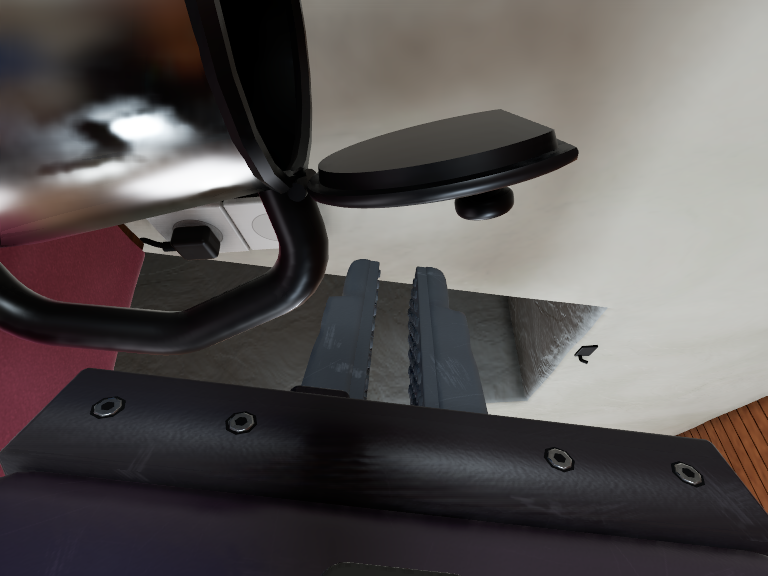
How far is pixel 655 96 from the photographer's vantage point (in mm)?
363

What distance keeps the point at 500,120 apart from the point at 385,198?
7.2 centimetres

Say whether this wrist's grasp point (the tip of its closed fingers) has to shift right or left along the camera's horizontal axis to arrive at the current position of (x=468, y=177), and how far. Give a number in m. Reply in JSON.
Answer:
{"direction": "right", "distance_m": 0.020}

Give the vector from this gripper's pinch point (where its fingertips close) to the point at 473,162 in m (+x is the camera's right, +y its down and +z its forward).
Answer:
(0.022, -0.036, -0.036)

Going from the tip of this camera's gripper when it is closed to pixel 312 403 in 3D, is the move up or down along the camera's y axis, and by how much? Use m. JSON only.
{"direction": "down", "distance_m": 0.020}

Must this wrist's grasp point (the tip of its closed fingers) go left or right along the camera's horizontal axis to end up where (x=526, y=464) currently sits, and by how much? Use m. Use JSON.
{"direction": "right", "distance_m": 0.018}

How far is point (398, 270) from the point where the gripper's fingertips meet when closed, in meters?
0.431

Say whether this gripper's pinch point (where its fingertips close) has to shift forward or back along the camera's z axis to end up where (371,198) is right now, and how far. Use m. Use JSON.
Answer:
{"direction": "back", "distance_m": 0.030}

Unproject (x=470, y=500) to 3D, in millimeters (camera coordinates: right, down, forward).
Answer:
(12, 30, 62)

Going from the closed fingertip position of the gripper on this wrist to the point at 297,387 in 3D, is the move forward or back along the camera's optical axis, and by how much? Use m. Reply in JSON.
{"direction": "back", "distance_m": 0.073}

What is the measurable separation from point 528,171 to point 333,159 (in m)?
0.082

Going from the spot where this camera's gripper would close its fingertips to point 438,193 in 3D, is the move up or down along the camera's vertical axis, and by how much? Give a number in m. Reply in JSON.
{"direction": "up", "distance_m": 0.027}

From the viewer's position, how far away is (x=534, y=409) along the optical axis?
143.8 cm

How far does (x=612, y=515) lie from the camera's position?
0.062 meters

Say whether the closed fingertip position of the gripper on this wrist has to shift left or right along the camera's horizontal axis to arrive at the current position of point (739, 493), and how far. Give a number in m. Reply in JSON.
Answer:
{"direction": "right", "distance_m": 0.051}

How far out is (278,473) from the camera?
6.2cm

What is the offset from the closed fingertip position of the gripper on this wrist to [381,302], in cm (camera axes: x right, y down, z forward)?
(-1.3, 5.0, 136.3)

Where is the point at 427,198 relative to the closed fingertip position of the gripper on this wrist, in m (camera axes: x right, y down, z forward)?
(0.009, -0.025, -0.036)

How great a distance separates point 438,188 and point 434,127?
0.272ft

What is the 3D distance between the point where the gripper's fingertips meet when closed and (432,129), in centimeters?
7.6
